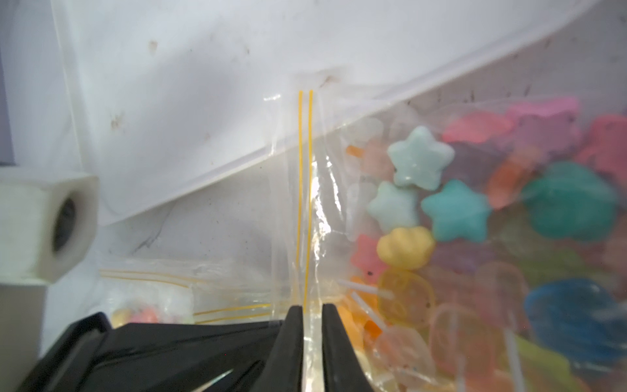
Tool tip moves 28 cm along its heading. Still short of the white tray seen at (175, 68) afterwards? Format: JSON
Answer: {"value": false}
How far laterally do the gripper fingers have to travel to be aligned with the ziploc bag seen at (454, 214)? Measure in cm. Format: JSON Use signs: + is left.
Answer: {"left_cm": -5.8}
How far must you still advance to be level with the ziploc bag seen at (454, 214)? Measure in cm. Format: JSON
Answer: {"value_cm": 1.4}
